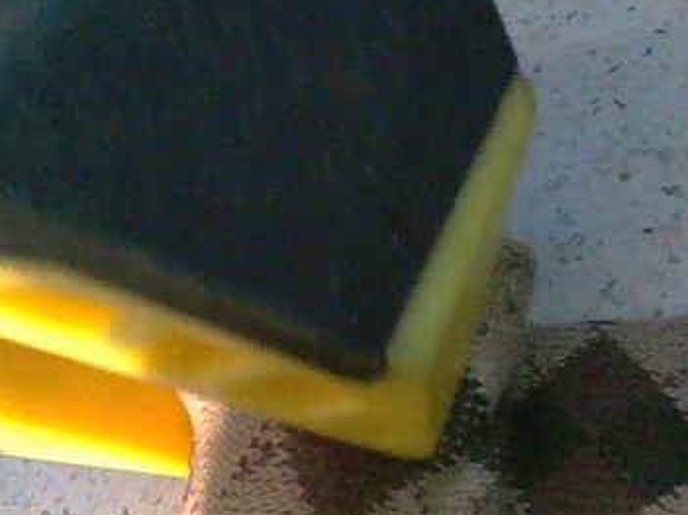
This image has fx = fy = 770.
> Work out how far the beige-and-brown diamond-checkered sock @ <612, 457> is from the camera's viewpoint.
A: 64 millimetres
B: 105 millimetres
B
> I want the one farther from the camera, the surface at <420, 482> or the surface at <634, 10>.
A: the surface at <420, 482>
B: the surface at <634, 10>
B
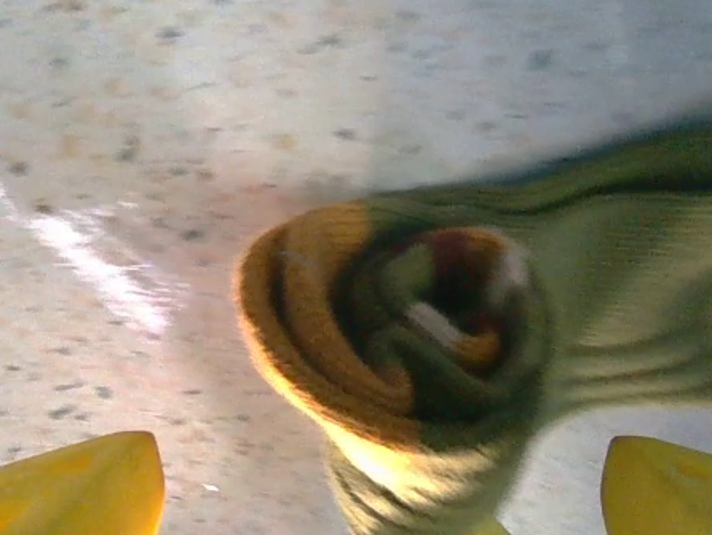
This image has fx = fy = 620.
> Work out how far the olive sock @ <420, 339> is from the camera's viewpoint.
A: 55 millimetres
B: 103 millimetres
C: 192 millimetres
B
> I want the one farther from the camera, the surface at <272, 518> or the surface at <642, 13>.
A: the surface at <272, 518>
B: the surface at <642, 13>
A
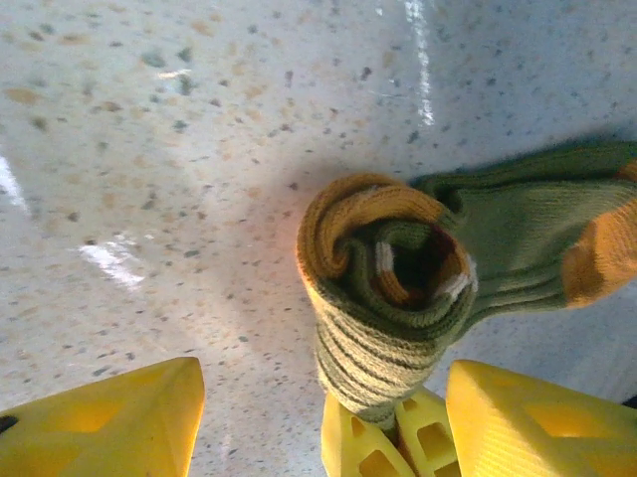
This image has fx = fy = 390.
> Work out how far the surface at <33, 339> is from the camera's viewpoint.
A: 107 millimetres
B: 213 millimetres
A
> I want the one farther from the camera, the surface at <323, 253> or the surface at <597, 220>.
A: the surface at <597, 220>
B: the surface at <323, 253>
A
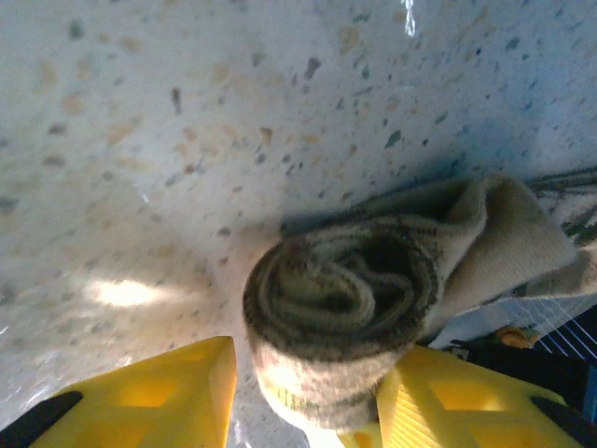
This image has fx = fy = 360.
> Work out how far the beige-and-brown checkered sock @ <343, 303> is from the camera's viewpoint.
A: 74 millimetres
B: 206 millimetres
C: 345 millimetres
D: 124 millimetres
A
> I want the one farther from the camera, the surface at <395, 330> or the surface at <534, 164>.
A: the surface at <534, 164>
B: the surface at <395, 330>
A
